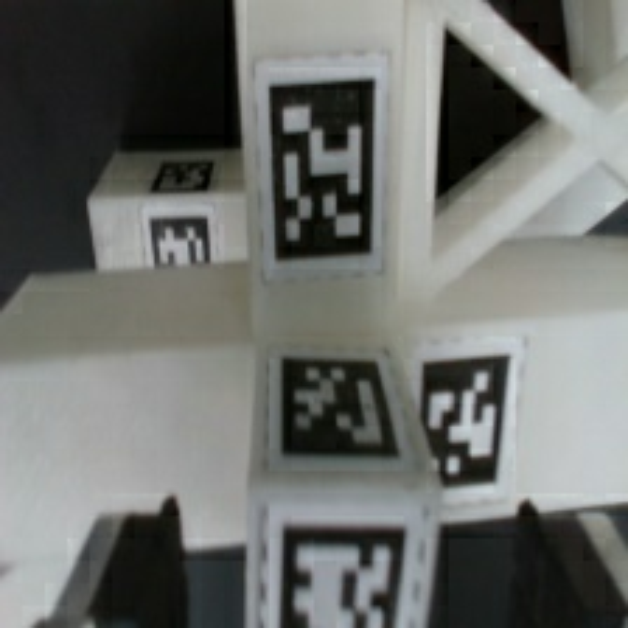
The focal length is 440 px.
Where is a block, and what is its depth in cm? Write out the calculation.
Position in the image: (343, 494)
Endpoints: (250, 486), (435, 486)
Size in the image = 435 - 250 = 185 px
Real size ~ 3.0 cm
Distance from the camera = focal length * real size / size in the image = 440 * 3.0 / 185 = 7.1 cm
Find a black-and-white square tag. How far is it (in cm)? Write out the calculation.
Position in the image: (321, 121)
Endpoints: (262, 166), (382, 166)
Size in the image = 382 - 262 = 120 px
Real size ~ 2.4 cm
Distance from the camera = focal length * real size / size in the image = 440 * 2.4 / 120 = 8.8 cm
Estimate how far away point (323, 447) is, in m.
0.076
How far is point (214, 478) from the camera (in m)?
0.103
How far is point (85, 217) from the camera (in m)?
0.183
